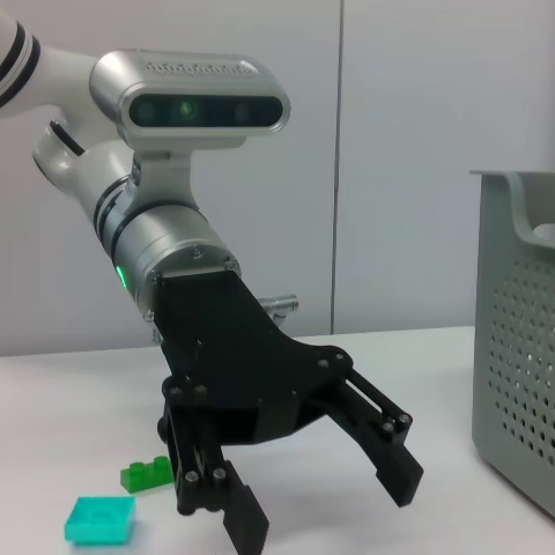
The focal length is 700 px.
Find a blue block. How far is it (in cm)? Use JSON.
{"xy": [98, 520], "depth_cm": 38.0}
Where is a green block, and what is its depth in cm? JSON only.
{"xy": [142, 476], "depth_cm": 43.6}
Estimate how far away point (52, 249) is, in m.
0.732
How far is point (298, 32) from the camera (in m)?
0.776
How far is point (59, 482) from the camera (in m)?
0.441
